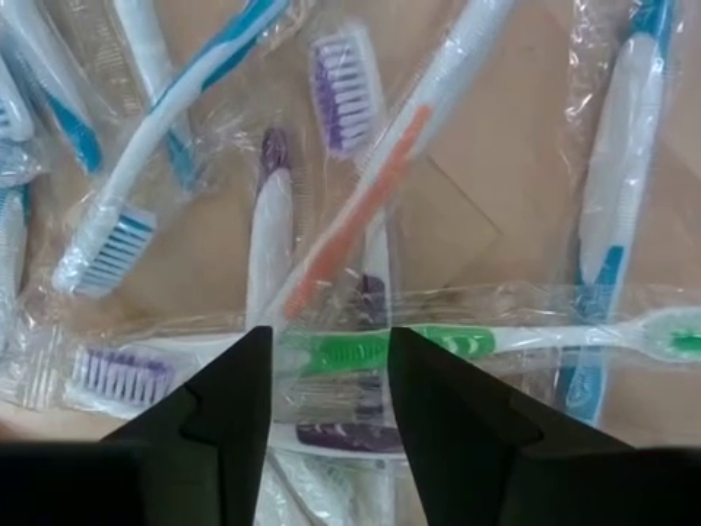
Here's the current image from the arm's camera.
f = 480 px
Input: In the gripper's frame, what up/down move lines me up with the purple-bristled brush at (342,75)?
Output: Up by 2.3 inches.
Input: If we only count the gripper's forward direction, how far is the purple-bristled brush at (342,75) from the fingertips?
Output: Roughly 1.1 inches.
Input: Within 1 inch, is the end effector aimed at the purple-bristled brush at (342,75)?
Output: No.
